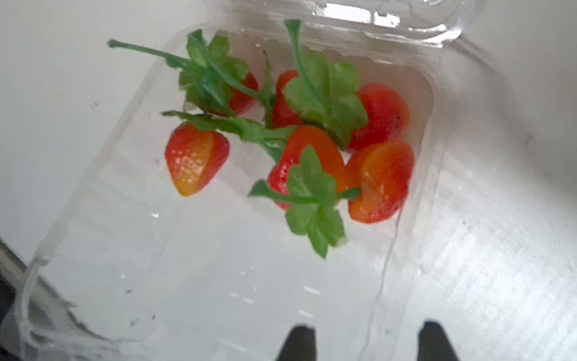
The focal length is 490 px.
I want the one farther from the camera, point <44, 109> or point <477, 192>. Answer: point <44, 109>
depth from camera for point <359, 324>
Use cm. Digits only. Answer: 18.8
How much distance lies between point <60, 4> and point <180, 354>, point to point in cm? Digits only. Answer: 15.1
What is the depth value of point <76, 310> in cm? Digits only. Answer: 25.9
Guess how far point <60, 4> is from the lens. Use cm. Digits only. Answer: 22.0
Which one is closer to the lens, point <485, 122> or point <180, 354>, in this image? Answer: point <485, 122>
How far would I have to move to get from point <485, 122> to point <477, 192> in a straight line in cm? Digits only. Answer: 2.2
